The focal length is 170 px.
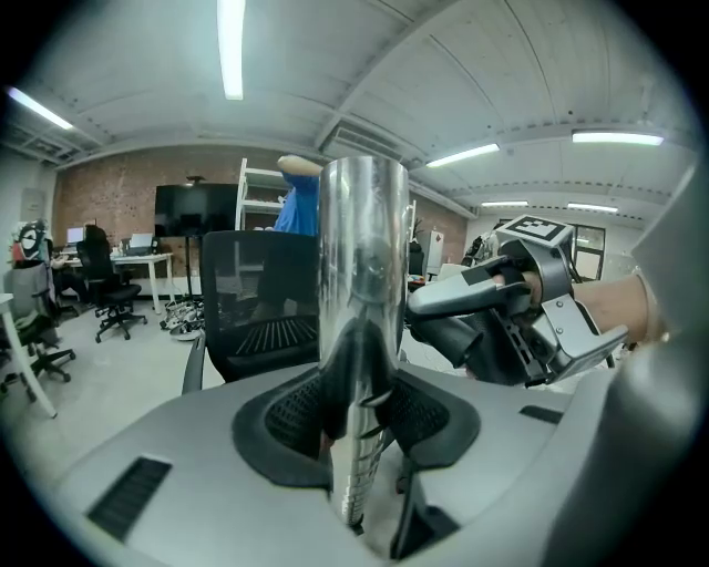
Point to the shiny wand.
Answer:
(365, 254)

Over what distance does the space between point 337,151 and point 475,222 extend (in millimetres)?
6005

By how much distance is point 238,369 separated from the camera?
50.2cm

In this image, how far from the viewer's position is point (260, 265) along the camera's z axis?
59.2 cm

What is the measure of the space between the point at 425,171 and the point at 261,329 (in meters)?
4.775

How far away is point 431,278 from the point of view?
10.099 ft

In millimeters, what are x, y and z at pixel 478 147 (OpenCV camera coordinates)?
(1848, -1988, 1761)

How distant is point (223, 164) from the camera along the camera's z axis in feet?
6.802

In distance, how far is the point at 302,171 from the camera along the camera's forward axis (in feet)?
2.670

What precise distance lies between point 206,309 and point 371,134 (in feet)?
11.142

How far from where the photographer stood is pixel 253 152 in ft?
7.429

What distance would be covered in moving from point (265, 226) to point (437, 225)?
4779 millimetres

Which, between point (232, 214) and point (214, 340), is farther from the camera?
point (232, 214)

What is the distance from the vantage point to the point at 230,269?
1.702 feet

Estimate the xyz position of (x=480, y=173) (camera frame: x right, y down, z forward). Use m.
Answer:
(3.059, -2.618, 3.085)

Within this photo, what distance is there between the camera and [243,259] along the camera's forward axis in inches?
21.71

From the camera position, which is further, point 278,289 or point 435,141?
point 435,141

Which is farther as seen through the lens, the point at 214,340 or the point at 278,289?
the point at 278,289
